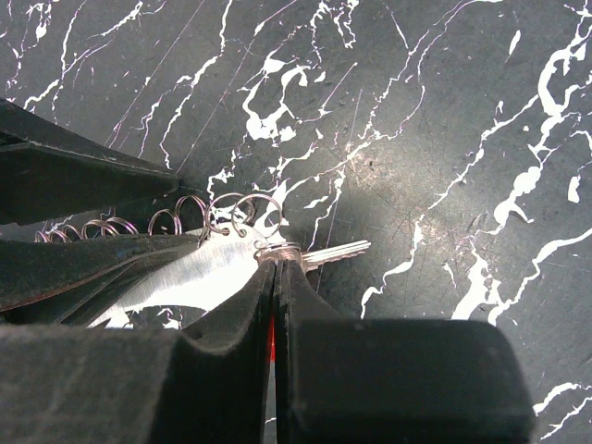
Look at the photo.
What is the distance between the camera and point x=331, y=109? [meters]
0.171 m
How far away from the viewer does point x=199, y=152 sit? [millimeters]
183 mm
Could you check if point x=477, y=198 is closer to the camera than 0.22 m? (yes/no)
yes
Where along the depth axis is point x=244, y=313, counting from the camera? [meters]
0.089 m
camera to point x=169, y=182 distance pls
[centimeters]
17.6 cm
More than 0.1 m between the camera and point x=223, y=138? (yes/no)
yes
